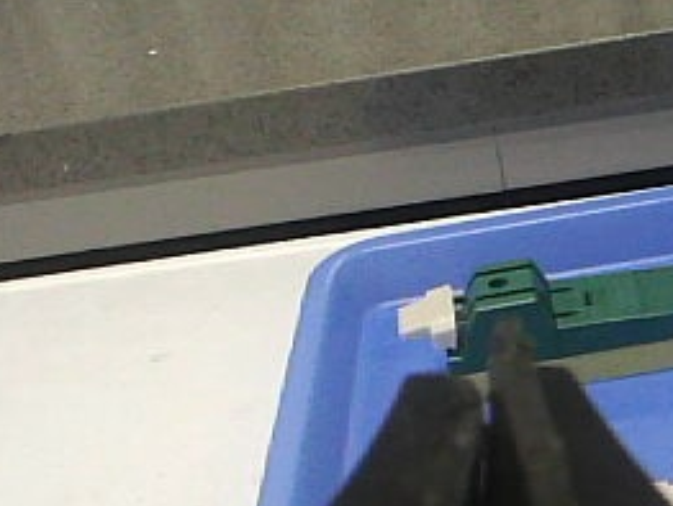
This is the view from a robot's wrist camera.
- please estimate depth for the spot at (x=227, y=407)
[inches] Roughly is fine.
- It's roughly 24 inches from the lens.
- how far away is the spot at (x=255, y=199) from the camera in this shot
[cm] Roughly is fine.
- I'd estimate 76 centimetres.
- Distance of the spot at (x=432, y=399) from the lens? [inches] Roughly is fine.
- It's 4 inches away.
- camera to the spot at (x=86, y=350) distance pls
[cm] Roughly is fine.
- That's 70 centimetres.
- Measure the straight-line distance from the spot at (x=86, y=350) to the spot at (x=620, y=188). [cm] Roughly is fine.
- I get 31 centimetres.
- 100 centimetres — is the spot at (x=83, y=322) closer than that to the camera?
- Yes.
